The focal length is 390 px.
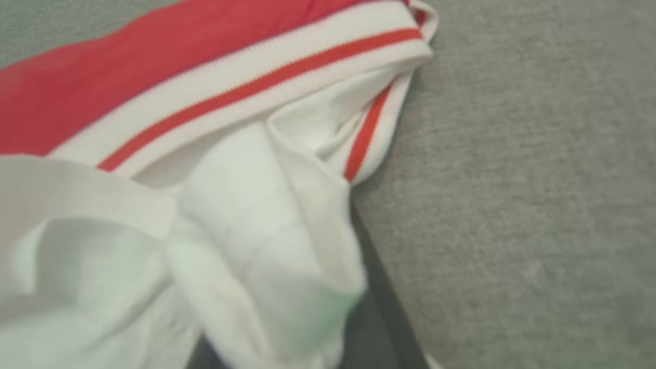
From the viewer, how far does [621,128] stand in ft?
0.29

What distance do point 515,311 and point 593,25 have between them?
84 mm

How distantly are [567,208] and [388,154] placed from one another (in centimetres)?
4.0

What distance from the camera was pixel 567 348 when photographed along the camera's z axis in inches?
2.78

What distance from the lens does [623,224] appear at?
3.11 inches

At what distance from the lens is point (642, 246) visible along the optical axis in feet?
0.25

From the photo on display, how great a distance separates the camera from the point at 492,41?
109 millimetres

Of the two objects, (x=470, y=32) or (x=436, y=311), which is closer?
(x=436, y=311)

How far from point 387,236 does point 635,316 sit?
0.153 ft

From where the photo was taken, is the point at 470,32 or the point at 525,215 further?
the point at 470,32

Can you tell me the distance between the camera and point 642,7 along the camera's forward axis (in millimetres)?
106

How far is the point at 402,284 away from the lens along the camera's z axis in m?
0.08

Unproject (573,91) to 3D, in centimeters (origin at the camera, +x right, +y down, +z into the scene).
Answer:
(6.1, -2.3, 9.6)

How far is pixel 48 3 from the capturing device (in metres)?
0.18

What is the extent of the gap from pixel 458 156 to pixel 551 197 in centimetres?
2.1

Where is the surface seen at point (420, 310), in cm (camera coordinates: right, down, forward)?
(1.8, 2.5, 7.8)

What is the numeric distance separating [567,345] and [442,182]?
39 millimetres

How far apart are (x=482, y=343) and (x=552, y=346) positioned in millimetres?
12

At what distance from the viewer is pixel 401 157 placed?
9.5 centimetres

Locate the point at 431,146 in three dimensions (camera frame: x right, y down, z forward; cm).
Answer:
(2.5, -0.9, 9.5)

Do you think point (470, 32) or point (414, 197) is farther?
point (470, 32)
